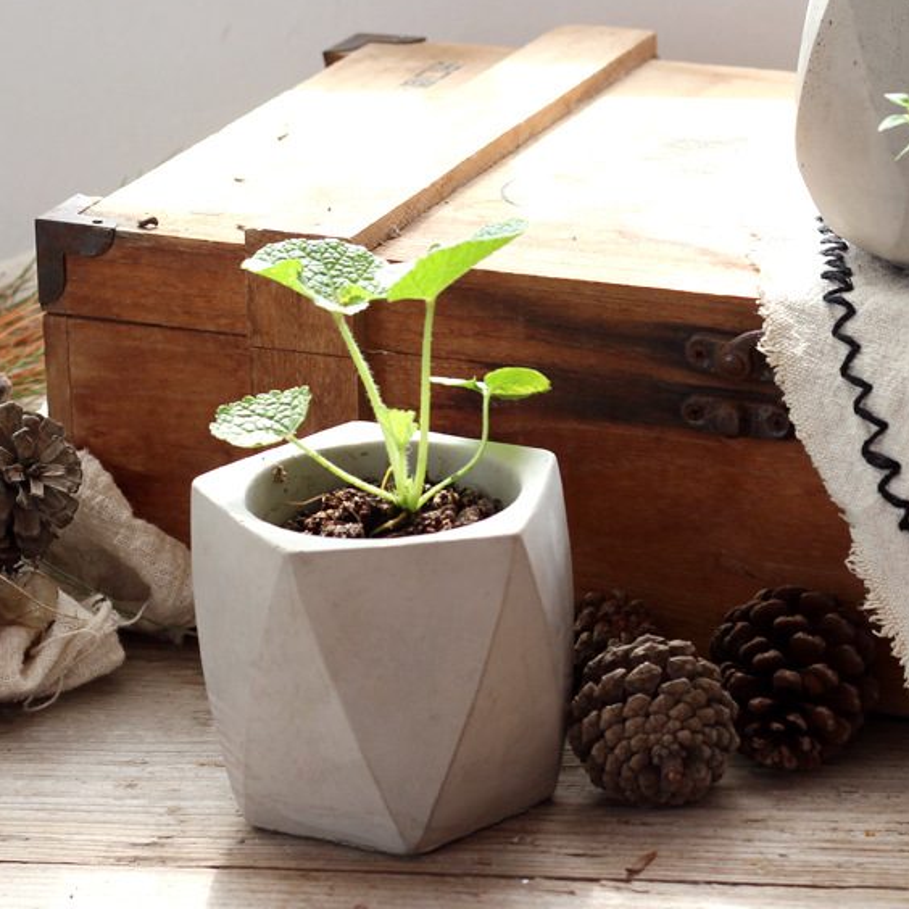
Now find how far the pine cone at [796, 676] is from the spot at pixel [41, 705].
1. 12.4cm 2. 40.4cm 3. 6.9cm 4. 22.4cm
4

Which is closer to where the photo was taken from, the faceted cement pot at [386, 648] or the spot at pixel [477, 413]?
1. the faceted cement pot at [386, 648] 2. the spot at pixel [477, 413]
1

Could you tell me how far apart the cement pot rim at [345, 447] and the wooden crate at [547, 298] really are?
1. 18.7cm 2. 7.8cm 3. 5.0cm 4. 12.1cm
2

